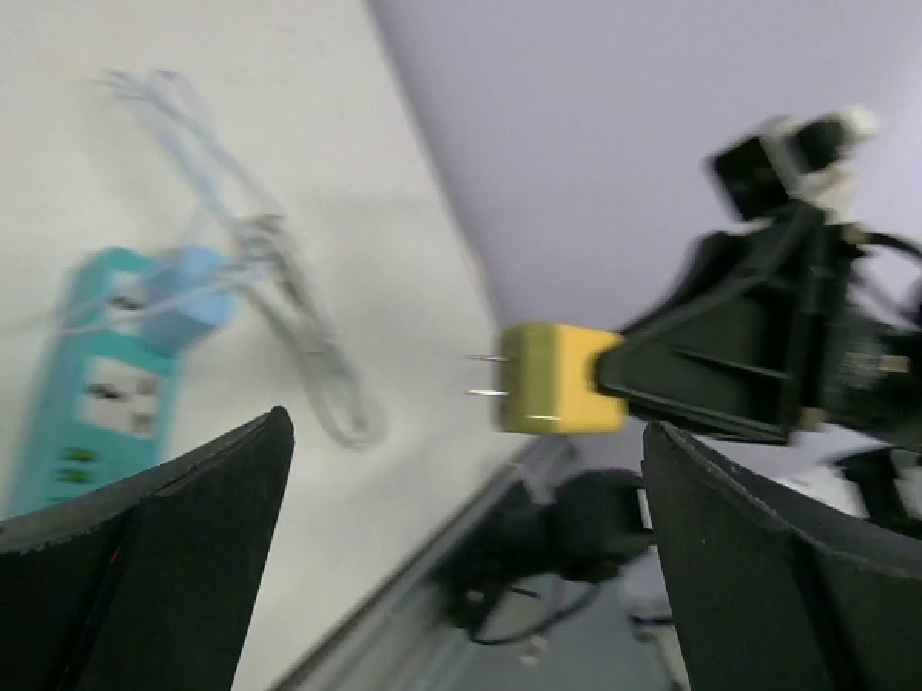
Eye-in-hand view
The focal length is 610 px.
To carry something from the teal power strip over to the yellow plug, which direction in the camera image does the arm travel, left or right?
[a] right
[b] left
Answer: [a]
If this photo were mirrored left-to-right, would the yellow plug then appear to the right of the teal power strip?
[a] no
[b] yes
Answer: [a]
